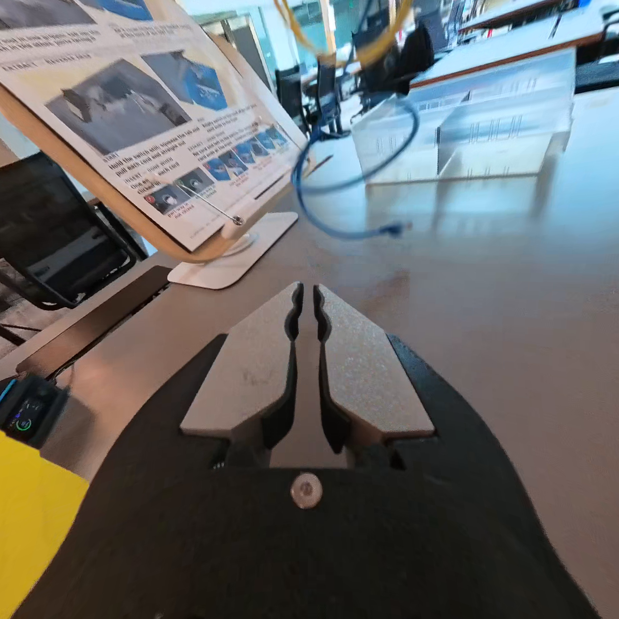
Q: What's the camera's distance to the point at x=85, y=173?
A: 9.2 inches
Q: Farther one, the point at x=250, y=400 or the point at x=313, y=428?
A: the point at x=313, y=428
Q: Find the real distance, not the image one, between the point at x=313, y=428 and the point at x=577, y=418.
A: 6.5 inches
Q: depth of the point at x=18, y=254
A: 48.5 inches
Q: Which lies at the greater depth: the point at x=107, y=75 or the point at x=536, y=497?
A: the point at x=107, y=75
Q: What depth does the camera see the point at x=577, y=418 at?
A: 6.2 inches
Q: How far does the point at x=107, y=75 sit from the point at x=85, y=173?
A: 4.8 inches
